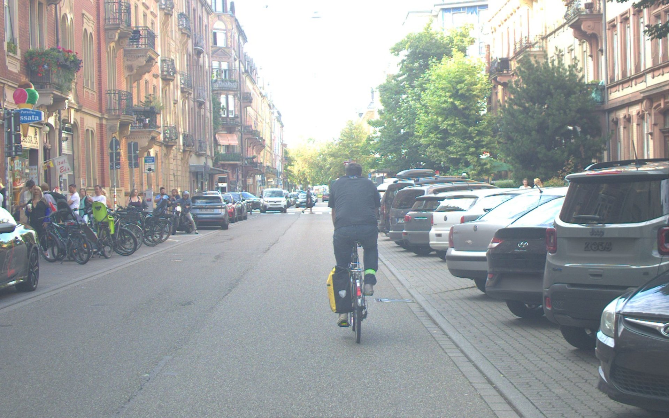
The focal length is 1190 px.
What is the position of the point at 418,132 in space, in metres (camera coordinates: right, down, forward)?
(5.68, -4.74, 78.76)

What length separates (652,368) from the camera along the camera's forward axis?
696 centimetres

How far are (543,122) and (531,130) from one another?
2.21 metres

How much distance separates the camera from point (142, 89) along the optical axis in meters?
53.3

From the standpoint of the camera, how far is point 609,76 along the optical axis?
49626 mm

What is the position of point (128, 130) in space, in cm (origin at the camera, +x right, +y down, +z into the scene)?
(-798, -289, 4672)

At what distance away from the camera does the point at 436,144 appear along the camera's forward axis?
77.4m

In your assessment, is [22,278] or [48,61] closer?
[22,278]

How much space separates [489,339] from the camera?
1229 centimetres

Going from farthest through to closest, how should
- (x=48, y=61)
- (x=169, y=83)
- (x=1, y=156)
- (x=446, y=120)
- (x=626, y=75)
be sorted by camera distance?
(x=446, y=120)
(x=169, y=83)
(x=626, y=75)
(x=48, y=61)
(x=1, y=156)

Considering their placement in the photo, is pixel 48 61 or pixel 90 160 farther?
pixel 90 160

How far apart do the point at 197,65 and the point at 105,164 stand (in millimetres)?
31891

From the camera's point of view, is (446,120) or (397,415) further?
(446,120)

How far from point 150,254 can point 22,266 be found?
11939 mm

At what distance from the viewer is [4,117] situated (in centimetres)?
3075

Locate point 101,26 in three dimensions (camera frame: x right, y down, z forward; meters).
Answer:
(-8.55, -6.56, 44.18)

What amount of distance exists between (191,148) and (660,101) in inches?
1394

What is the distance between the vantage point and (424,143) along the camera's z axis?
242ft

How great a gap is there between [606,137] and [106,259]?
26296mm

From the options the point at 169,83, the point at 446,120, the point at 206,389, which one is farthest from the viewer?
the point at 446,120

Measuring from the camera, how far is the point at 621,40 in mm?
47238

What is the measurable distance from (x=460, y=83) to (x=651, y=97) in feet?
76.4

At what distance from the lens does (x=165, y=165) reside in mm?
54183
